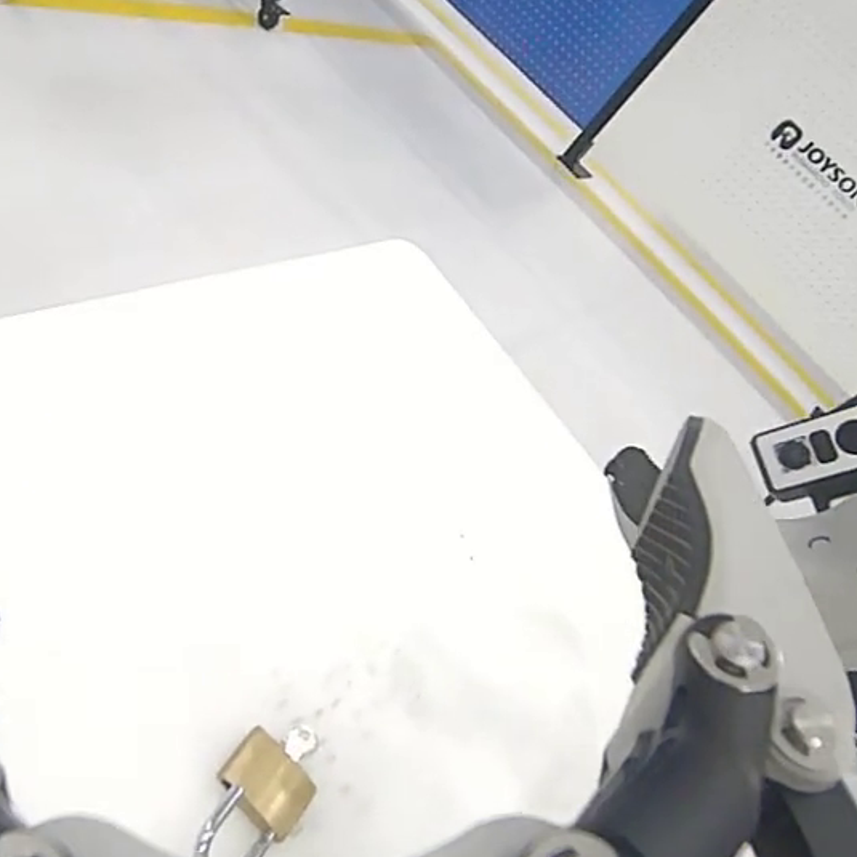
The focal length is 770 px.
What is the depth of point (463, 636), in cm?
51.6
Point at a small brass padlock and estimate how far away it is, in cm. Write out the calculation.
Position in the image: (260, 776)
Opposite edges: (223, 786), (305, 813)
Apparent size = √((305 − 223)² + (813 − 786)²) = 86 px
Physical size ≈ 4.4 cm
Depth = focal length × physical size / apparent size = 770 × 4.4 / 86 = 39.4 cm
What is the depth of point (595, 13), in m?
2.91
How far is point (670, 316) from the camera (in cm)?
275.6
